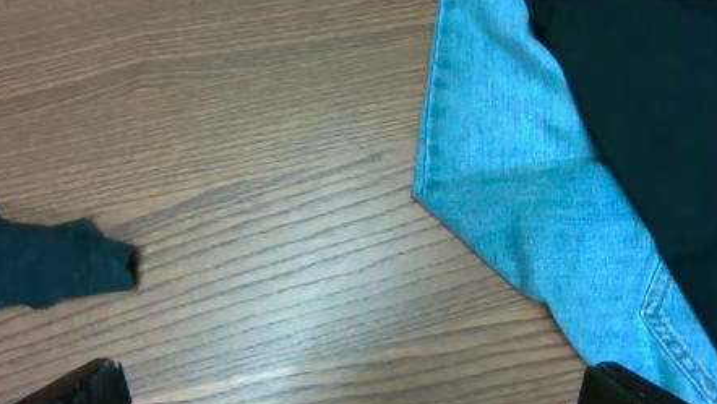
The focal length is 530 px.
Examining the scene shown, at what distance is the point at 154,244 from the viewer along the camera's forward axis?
1.104 ft

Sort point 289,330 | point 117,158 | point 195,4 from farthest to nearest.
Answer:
1. point 195,4
2. point 117,158
3. point 289,330

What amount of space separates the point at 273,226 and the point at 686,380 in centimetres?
26.2

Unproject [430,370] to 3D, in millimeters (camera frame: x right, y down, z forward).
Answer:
(44, 103, 321)

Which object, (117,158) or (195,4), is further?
(195,4)

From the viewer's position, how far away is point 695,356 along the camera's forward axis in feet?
1.005

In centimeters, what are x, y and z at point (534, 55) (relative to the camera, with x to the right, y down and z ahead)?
(11.4, -9.5, 34.1)

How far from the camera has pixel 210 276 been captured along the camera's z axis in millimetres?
332

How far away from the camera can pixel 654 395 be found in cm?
7.7

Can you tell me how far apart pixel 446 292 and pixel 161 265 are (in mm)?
182

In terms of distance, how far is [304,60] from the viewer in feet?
1.207

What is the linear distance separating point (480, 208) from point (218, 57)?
208 millimetres

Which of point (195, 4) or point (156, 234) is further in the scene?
point (195, 4)

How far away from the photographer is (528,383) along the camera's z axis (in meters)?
0.321

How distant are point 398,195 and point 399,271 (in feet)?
0.163

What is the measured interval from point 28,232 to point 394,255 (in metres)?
0.237

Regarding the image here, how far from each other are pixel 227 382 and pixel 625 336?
239 mm

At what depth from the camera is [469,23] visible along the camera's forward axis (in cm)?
36.5

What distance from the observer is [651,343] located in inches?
12.33

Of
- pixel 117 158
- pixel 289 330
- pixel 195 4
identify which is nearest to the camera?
pixel 289 330

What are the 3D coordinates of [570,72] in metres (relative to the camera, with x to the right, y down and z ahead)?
(0.136, -0.084, 0.339)

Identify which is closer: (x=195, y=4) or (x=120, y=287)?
(x=120, y=287)

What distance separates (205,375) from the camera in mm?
318
